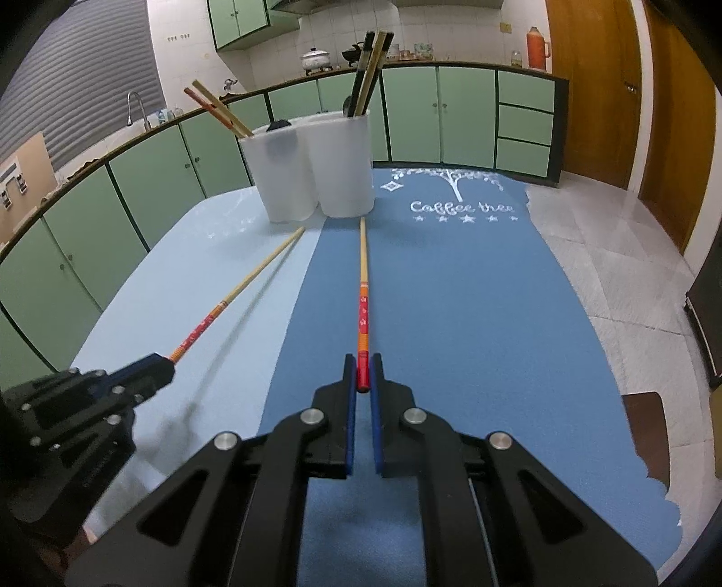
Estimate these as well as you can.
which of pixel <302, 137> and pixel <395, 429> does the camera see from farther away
pixel <302, 137>
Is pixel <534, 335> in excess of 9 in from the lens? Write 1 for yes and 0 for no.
0
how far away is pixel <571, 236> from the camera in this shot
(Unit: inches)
41.8
